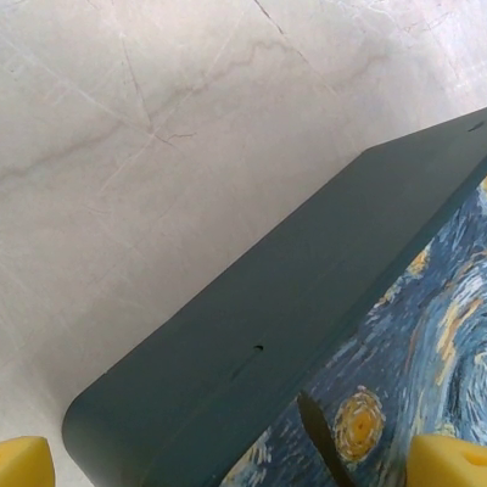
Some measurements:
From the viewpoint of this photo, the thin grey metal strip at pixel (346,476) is 8.6 cm away.
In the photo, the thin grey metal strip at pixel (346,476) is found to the right of the gripper.
